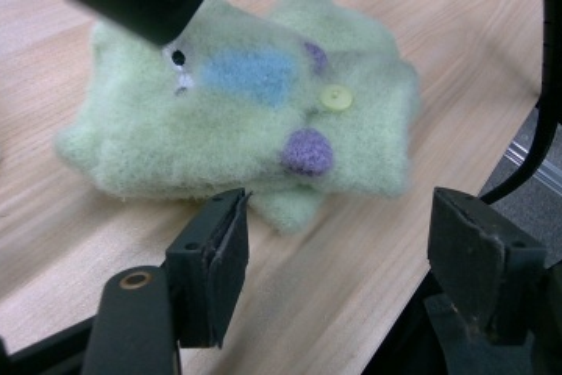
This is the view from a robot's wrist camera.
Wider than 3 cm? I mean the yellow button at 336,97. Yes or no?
no
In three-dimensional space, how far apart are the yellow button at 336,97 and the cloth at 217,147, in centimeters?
Best guess: 4.9 cm.
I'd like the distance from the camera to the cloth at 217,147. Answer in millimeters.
Looks like 112 mm.
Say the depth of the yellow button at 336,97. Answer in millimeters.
Its depth is about 129 mm.
